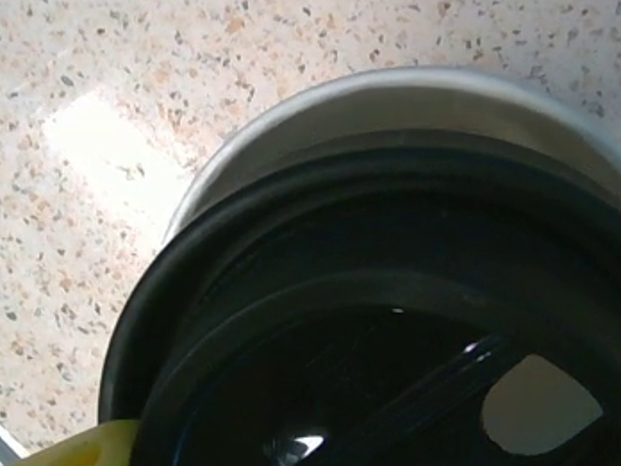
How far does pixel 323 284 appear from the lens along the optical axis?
2.90 inches

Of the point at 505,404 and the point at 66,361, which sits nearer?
the point at 505,404

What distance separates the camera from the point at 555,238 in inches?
3.26

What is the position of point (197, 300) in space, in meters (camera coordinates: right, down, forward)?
(-0.014, 0.009, 0.092)

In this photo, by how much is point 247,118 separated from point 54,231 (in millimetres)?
78

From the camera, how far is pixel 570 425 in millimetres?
78

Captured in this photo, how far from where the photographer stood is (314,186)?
0.281 ft

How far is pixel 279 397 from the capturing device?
3.23 inches

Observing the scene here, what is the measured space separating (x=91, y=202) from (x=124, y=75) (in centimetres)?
4.3

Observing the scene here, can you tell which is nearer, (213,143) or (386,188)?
(386,188)

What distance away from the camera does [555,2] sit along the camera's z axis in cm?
19.2

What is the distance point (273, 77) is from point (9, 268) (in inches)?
4.52

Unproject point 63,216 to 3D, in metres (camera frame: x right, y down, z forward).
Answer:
(-0.081, -0.006, 0.245)

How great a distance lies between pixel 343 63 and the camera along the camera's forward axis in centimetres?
21.1

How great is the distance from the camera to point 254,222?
89 millimetres

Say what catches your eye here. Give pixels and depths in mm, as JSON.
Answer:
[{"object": "black lid", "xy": [411, 431], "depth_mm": 80}]

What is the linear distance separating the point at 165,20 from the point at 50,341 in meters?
0.117

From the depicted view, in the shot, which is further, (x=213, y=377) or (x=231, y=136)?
(x=231, y=136)
